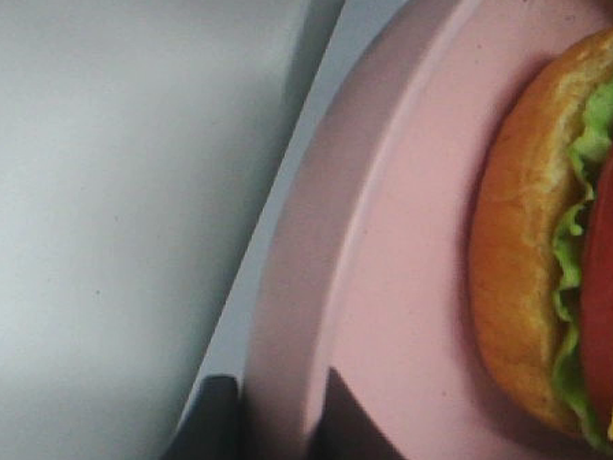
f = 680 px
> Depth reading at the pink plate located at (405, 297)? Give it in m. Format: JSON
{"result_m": 0.153}
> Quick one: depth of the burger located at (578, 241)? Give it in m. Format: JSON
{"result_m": 0.157}
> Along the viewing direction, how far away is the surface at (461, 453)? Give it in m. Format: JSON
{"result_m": 0.169}
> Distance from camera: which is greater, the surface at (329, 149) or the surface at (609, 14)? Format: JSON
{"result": "surface at (609, 14)"}
